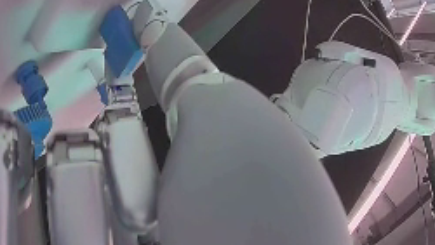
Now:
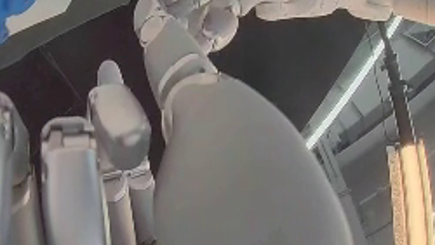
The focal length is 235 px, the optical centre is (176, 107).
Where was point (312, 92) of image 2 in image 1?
[344, 195]
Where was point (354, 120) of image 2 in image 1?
[386, 212]
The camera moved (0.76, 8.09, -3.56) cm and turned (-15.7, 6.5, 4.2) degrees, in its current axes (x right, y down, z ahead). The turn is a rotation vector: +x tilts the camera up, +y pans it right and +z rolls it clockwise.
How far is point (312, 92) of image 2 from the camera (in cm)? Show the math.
In image 1: (344, 195)
Lens distortion: too large to triangulate
Depth by eye ≈ 125.7 cm
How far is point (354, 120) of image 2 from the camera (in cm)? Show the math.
In image 1: (386, 212)
Lens distortion: too large to triangulate
Depth by eye ≈ 298.5 cm
